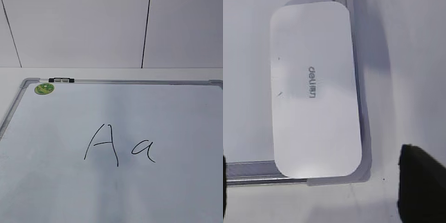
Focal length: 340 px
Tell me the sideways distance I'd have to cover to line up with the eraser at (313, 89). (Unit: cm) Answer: right by 0.5
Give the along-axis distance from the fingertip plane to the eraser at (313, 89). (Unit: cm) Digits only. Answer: 12.1
